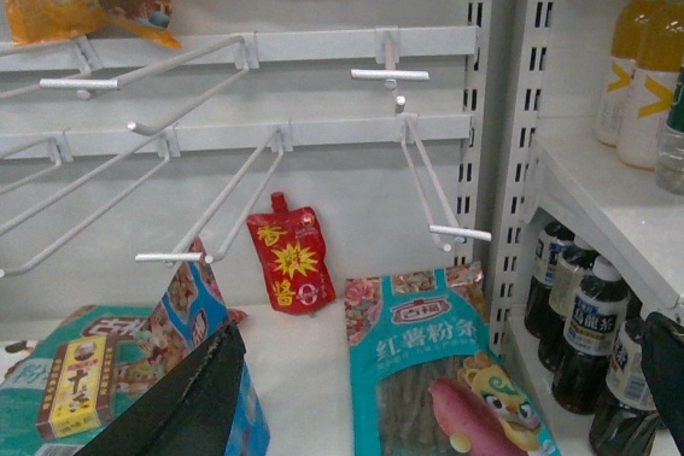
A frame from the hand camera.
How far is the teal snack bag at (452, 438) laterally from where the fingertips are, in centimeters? 4.9 cm right.
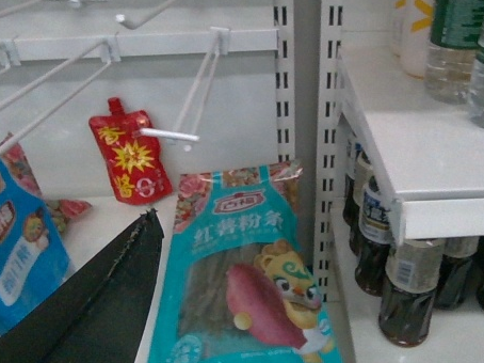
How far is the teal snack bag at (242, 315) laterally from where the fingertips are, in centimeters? 6.3 cm left.
